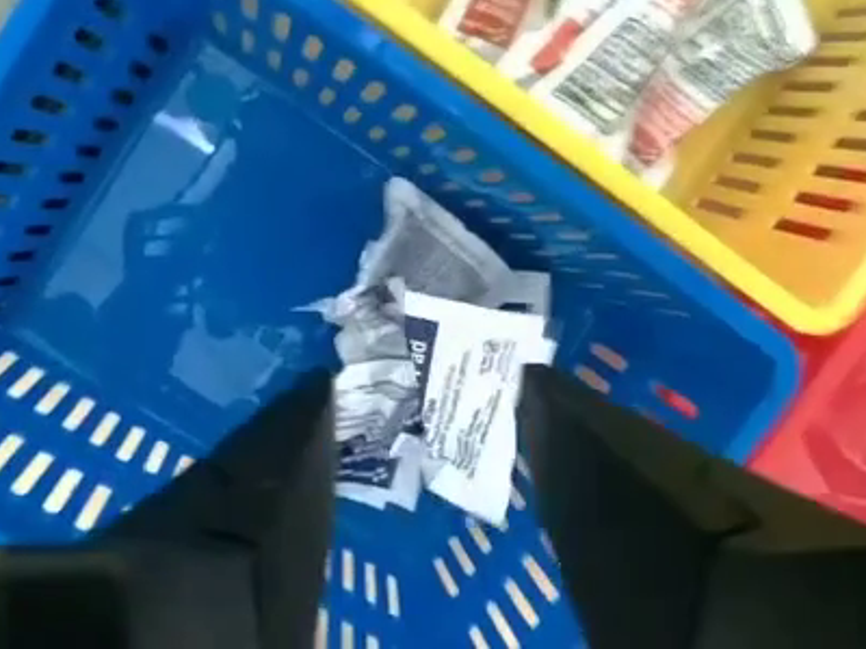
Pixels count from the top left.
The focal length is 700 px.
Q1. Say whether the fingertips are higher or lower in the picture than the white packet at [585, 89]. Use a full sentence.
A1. The fingertips are lower in the picture.

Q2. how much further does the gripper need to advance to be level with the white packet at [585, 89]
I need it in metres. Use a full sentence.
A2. Moving straight along its axis, the tool tip reaches the level of the white packet at [585, 89] after 0.063 metres.

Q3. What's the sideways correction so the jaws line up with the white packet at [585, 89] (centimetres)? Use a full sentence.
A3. To be in line with the white packet at [585, 89], the fingertips should slide 4.0 centimetres right.

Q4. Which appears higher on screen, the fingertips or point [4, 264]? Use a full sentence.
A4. In the shot, point [4, 264] appears higher than the fingertips.

